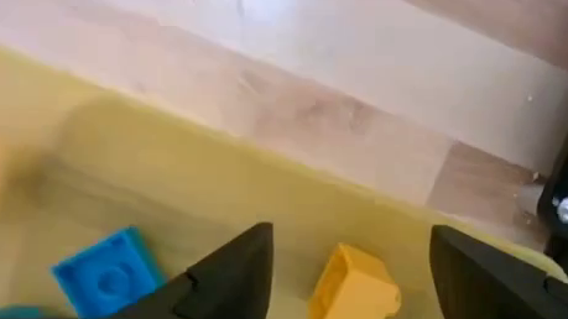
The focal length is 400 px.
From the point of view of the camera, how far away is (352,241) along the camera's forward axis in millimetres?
170

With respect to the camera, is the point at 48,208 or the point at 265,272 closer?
the point at 265,272

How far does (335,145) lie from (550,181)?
8.3 centimetres

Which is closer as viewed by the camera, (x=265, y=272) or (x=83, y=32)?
(x=265, y=272)

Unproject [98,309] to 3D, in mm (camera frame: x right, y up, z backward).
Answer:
(-70, -57, -156)

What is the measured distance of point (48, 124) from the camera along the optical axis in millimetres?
169

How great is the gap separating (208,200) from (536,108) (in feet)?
0.469

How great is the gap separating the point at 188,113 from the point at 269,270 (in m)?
0.089

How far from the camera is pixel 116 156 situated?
6.67 inches

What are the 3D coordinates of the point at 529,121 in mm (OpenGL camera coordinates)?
(103, 16, -162)

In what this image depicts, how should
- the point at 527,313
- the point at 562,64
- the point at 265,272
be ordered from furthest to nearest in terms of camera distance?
the point at 562,64 → the point at 265,272 → the point at 527,313

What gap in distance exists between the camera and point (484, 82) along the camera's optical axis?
0.162 m

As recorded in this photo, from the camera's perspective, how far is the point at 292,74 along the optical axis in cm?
16.4

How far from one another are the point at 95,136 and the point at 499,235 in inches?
6.85

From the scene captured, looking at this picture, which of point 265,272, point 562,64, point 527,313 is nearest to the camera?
point 527,313

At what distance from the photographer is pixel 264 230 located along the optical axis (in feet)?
0.330

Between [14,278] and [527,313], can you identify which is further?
[14,278]

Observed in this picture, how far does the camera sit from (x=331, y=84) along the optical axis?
164 millimetres

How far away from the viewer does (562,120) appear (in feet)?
0.531

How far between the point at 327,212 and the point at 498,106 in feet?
0.276

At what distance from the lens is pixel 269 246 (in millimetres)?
98

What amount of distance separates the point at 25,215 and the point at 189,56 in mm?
94

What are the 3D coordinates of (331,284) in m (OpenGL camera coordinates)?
(0.018, -0.047, -0.149)
